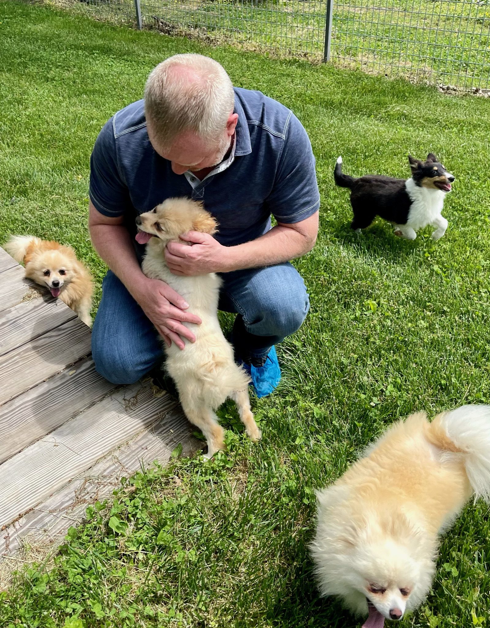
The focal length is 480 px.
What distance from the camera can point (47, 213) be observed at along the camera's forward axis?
4055mm

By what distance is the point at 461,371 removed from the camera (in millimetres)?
2580

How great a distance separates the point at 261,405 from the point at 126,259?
101 centimetres

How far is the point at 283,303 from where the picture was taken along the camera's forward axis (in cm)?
229

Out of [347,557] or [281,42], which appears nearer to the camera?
[347,557]

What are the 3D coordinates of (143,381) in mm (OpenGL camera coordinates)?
(-528, -350, -2482)

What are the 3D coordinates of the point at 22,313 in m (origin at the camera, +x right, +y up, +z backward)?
(-1.26, 0.01, -2.71)

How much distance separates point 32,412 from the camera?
2.24 m

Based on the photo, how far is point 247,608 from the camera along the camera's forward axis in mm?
1695

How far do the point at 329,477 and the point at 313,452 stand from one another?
161 mm

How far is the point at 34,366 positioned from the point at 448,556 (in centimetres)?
206

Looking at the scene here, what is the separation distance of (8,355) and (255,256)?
138 cm

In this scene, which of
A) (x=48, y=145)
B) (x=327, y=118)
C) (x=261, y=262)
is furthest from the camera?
(x=327, y=118)

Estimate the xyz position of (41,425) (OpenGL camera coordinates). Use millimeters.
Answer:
(-930, -512, -2191)

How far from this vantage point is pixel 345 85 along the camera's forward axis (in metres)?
7.47

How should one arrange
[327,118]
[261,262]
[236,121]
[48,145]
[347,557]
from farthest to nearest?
1. [327,118]
2. [48,145]
3. [261,262]
4. [236,121]
5. [347,557]

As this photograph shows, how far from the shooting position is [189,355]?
7.13ft

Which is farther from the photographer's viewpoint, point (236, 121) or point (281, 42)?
point (281, 42)

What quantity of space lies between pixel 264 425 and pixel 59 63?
7803 mm

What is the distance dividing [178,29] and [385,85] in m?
5.16

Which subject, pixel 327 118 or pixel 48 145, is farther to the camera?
pixel 327 118

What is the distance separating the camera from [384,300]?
3.12 m

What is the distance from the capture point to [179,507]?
198 cm
